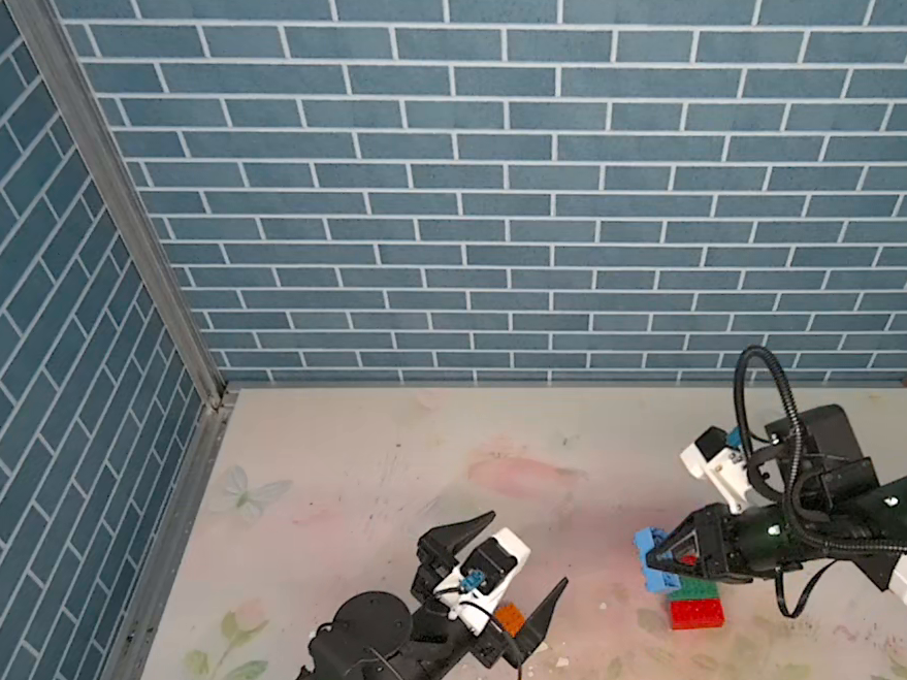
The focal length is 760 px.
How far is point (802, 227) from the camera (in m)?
1.047
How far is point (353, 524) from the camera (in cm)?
106.5
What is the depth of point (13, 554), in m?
0.796
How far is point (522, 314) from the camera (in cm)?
116.6
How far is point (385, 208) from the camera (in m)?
1.026
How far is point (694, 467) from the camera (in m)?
0.737
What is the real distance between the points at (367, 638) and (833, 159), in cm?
82.8
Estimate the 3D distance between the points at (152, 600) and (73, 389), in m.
0.295
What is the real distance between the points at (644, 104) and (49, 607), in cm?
90.7
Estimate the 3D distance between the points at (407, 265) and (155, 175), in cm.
33.7
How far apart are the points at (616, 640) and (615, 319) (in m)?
0.485
